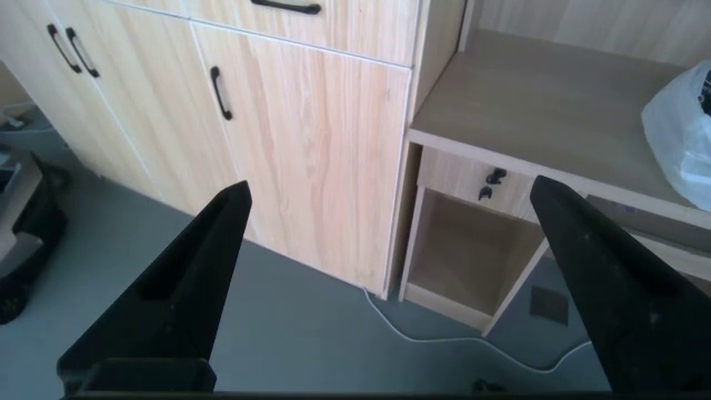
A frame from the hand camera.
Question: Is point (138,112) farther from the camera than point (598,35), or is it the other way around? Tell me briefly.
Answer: Point (138,112), I'd say.

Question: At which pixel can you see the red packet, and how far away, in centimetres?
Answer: I can't see the red packet here.

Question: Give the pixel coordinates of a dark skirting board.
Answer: I can't spot any dark skirting board.

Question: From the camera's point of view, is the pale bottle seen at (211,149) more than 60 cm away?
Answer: I can't tell, because I don't see any pale bottle.

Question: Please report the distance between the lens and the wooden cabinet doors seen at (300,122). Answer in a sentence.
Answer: It's about 71.7 cm away.

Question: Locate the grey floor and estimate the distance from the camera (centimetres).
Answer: (288,300), 111.2 cm

